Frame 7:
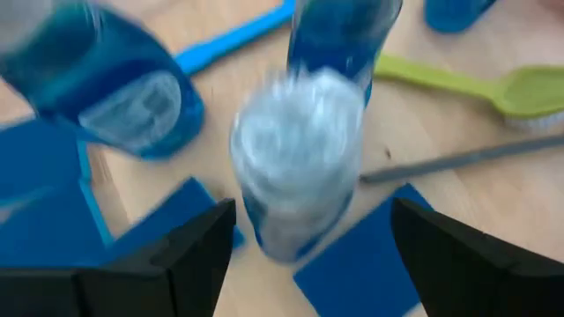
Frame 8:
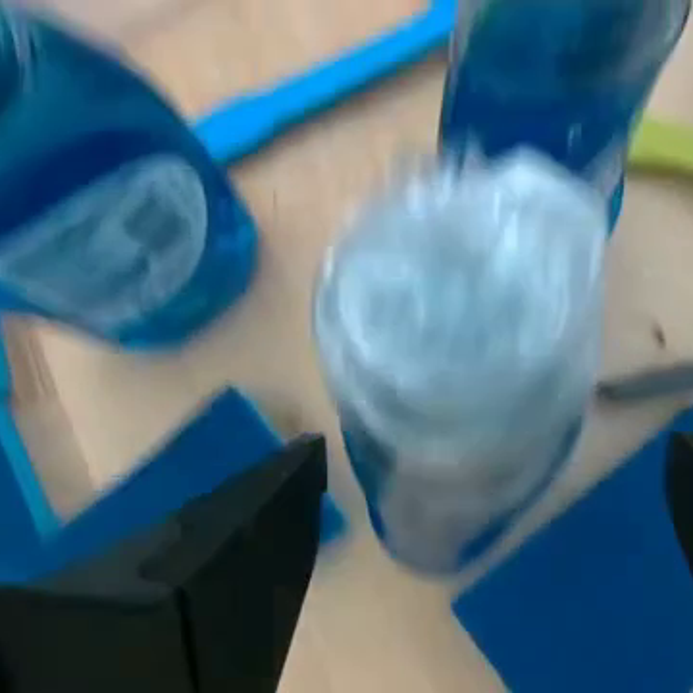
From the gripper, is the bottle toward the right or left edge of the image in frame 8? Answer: left
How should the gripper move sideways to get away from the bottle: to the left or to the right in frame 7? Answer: right
